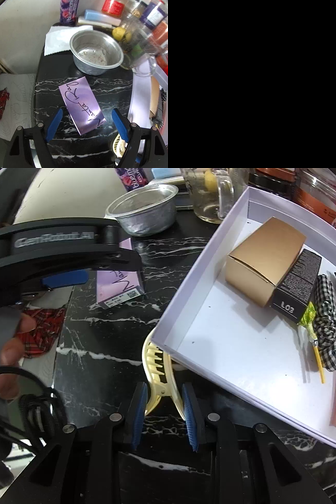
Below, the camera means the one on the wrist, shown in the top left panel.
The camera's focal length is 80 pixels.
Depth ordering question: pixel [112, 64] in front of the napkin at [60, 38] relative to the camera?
Yep

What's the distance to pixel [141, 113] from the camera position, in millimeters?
~110 millimeters

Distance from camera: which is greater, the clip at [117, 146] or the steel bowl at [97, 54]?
The steel bowl

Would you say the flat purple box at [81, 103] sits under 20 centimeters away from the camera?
Yep

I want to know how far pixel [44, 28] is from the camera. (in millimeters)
~241 millimeters

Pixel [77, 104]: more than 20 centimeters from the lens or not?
Nope

